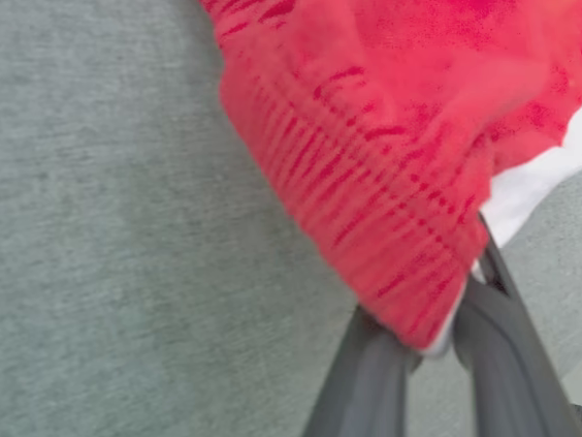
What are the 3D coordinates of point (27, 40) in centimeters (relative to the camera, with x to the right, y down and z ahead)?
(-5.8, -4.0, 12.4)

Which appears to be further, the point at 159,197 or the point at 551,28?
the point at 551,28

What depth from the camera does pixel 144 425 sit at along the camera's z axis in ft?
0.412

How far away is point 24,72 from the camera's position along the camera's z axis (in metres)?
0.122

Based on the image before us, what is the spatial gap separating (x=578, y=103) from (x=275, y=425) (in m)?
0.137

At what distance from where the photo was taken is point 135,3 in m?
0.137

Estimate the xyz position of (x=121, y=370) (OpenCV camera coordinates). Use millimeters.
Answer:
(-34, 31, 121)

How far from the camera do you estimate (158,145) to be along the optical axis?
0.130 m

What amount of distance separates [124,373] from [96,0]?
0.087 m

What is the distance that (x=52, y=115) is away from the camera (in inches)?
4.81

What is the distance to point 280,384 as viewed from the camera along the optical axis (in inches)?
5.51

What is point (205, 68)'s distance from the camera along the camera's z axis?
0.140 meters

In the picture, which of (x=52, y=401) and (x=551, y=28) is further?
(x=551, y=28)

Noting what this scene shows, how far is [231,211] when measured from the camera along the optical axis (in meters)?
0.135

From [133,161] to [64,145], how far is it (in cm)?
1.4

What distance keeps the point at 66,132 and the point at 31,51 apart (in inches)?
0.82

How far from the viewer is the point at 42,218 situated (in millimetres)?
117

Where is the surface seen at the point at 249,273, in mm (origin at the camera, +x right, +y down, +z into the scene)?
(-10, 13, 135)

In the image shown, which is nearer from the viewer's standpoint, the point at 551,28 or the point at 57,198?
the point at 57,198

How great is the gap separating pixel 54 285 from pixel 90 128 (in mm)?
34

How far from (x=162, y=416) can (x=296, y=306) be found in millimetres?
37
